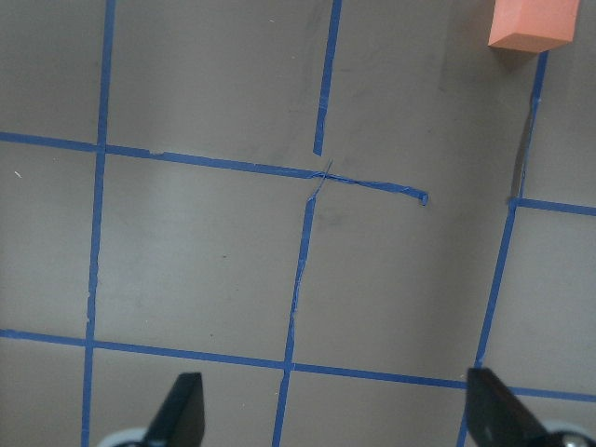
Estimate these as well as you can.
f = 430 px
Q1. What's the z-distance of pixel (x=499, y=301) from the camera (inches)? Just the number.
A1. 20.8

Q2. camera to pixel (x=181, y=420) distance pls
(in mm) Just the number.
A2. 119

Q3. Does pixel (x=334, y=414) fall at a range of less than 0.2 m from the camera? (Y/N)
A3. N

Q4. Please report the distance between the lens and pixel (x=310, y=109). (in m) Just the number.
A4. 0.487

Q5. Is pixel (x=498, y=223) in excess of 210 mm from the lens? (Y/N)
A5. Y

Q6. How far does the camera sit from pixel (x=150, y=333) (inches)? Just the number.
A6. 20.9

